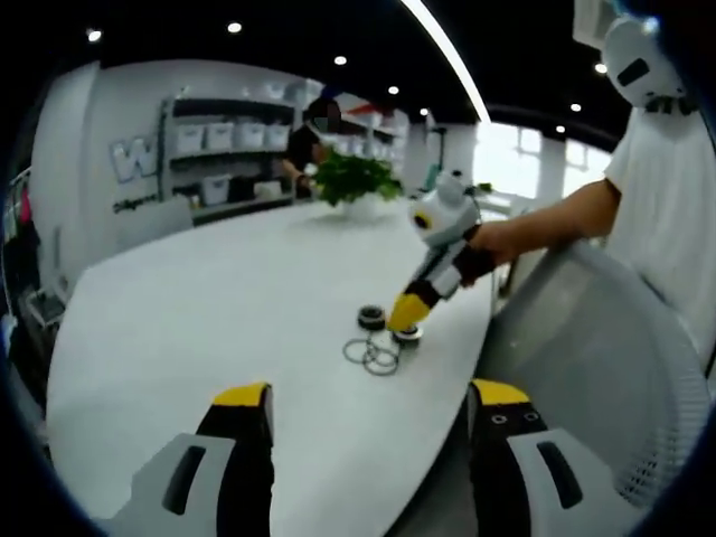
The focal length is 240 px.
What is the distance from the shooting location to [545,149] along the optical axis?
3293 millimetres

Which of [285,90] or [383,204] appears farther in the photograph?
[285,90]

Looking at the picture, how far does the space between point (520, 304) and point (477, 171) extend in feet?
16.530

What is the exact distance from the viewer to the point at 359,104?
11.411 ft

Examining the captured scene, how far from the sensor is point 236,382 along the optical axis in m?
0.226

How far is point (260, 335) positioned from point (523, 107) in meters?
5.039

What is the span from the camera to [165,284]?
414 mm

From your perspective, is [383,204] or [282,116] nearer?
[383,204]

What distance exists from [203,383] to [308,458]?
0.155 m

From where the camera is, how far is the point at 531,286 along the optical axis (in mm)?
306

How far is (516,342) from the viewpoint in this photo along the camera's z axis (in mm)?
280

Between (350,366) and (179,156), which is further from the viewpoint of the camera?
(179,156)

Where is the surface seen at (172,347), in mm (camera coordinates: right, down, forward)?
(-283, 106, 252)

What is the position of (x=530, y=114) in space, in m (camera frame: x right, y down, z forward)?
(3.093, -3.001, 2.861)

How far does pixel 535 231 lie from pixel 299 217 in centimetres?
98.5

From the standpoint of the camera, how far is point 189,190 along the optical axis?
1981 millimetres

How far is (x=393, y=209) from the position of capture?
4.392 feet
